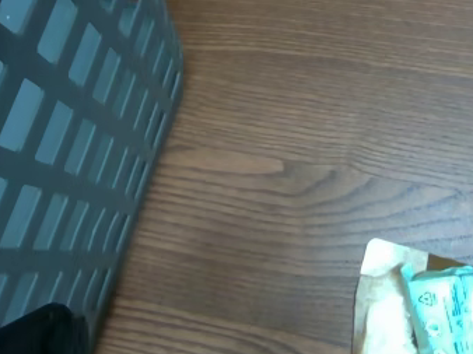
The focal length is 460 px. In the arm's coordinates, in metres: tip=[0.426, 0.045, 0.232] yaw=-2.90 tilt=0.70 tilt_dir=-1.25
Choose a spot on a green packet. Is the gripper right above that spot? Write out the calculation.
Green packet: pixel (468, 302)
Going straight down, the gripper lands at: (315, 299)
Offset right in the picture ≈ 0.097 m
Offset up in the picture ≈ 0.000 m
Picture right, in the arm's axes = (cos(yaw), sin(yaw)) = (cos(-2.90), sin(-2.90)) = (-0.971, -0.239)
Picture up, in the arm's axes = (-sin(yaw), cos(yaw)) = (0.239, -0.971)
Move = offset right × picture right + offset up × picture up = 0.097 × (-0.971, -0.239) + 0.000 × (0.239, -0.971) = (-0.094, -0.023) m
New position = tip + move = (0.426, 0.045) + (-0.094, -0.023) = (0.332, 0.022) m
Length of the move = √((-0.094)² + (-0.023)²) = 0.097 m
Lined up (within 0.02 m)? 0.097 ≥ 0.02, so no
